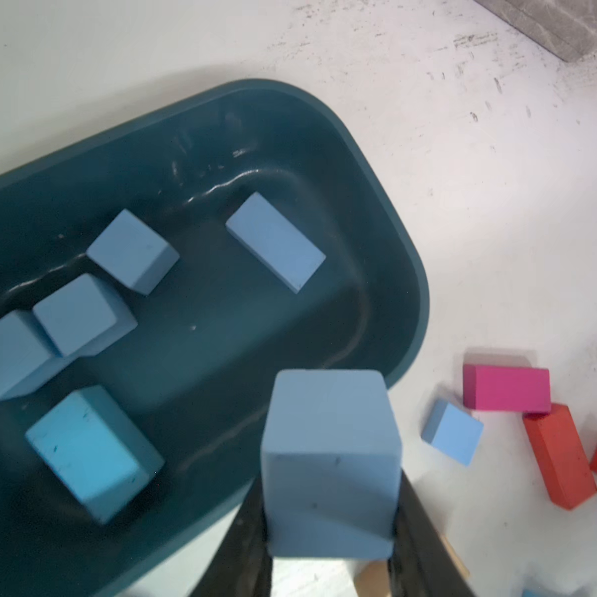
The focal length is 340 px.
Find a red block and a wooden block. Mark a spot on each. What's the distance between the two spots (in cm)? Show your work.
Red block: pixel (551, 430), depth ≈ 23.5 cm
Wooden block: pixel (498, 388), depth ≈ 23.2 cm
Gap in the image plane ≈ 4.8 cm
Depth gap = 23.5 − 23.2 = 0.3 cm
Distance = √(gap in the image plane² + depth gap²) = √(4.8² + 0.3²) = 4.8 cm
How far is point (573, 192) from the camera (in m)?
0.285
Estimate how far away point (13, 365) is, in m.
0.163
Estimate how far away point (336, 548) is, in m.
0.077
